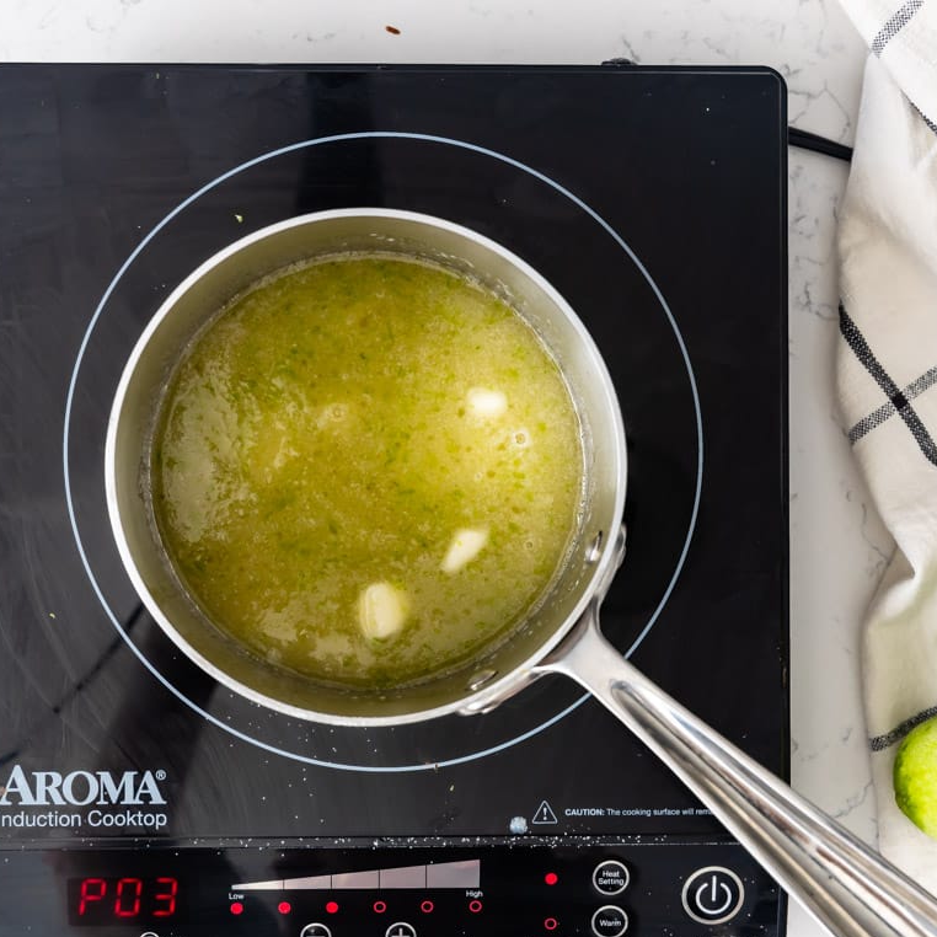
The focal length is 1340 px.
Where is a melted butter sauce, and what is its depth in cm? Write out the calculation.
Location: (368, 470)
Opposite edges: (209, 616), (524, 322)
Size in pixels = sqrt((524 - 209)**2 + (616 - 322)**2) = 431 px
True size ~ 14.7 cm
Depth = focal length * true size / size in pixels = 1340 * 14.7 / 431 = 45.7 cm
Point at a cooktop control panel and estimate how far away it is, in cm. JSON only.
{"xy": [376, 908], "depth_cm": 47.4}
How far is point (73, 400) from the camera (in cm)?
47.1
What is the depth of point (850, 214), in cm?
49.9
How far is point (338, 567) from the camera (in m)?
0.454
